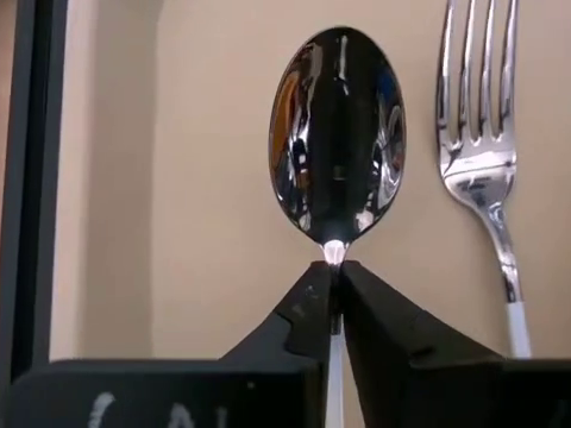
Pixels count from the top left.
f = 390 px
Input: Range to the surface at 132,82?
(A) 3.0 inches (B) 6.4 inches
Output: B
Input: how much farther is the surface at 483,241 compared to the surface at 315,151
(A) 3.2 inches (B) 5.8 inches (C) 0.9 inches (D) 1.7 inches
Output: D
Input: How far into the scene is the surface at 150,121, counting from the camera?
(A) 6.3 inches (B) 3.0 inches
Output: A
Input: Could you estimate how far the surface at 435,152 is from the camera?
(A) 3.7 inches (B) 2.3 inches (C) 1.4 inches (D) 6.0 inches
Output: D
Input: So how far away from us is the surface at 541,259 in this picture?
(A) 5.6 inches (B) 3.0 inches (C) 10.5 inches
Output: A
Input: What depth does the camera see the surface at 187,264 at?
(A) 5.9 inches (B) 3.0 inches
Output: A
